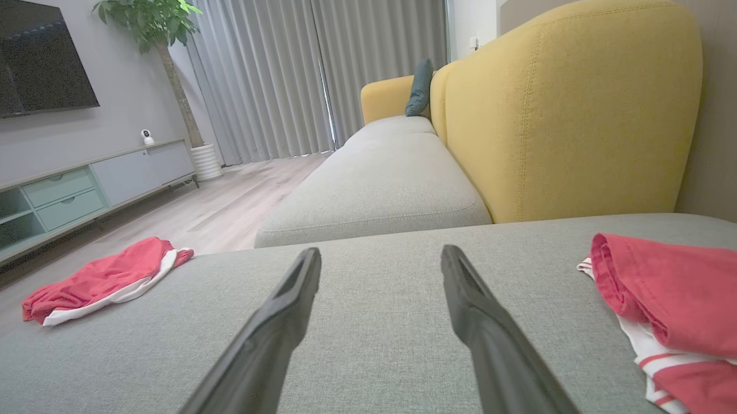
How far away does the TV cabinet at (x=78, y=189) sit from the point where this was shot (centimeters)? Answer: about 199.2 cm
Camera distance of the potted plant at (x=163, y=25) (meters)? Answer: about 2.916 m
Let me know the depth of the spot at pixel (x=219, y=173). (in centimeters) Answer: about 349.0 cm
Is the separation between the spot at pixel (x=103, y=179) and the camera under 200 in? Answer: yes
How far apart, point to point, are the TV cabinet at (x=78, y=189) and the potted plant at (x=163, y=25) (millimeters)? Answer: about 1829 mm
